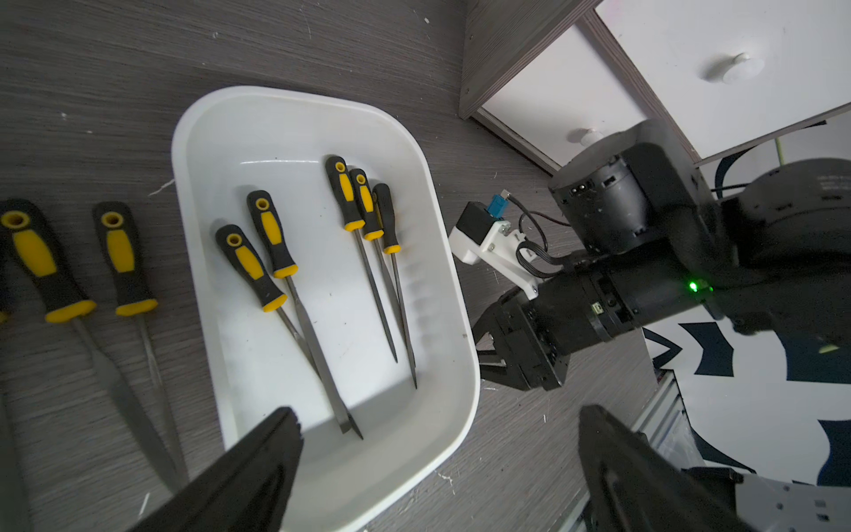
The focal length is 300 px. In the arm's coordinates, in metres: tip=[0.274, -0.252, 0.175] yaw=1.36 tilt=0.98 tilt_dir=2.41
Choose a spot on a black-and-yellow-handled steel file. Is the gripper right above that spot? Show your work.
Black-and-yellow-handled steel file: at (261, 207)
Spot straight below the gripper: (304, 393)
Error right in the picture ≈ -0.049 m
Error up in the picture ≈ 0.118 m
Picture right, in the arm's axes = (cos(yaw), sin(yaw)) = (cos(1.36), sin(1.36)) = (0.209, 0.978)
Picture up, in the arm's axes = (-sin(yaw), cos(yaw)) = (-0.978, 0.209)
Move = error right · picture right + error up · picture up = -0.049 · (0.209, 0.978) + 0.118 · (-0.978, 0.209) = (-0.126, -0.023) m
Goal = tip + move = (0.274, -0.252) + (-0.126, -0.023) = (0.148, -0.275) m
Length of the move = √((-0.126)² + (-0.023)²) = 0.128 m
Lined up (within 0.02 m)? 0.128 ≥ 0.02, so no
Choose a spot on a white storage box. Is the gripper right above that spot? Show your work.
White storage box: at (255, 137)
Spot straight below the gripper: (304, 393)
Error right in the picture ≈ -0.063 m
Error up in the picture ≈ 0.158 m
Picture right, in the arm's axes = (cos(yaw), sin(yaw)) = (cos(1.36), sin(1.36)) = (0.209, 0.978)
Picture up, in the arm's axes = (-sin(yaw), cos(yaw)) = (-0.978, 0.209)
Move = error right · picture right + error up · picture up = -0.063 · (0.209, 0.978) + 0.158 · (-0.978, 0.209) = (-0.168, -0.029) m
Goal = tip + move = (0.274, -0.252) + (-0.168, -0.029) = (0.106, -0.281) m
Length of the move = √((-0.168)² + (-0.029)²) = 0.170 m
Lined up (within 0.02 m)? 0.170 ≥ 0.02, so no
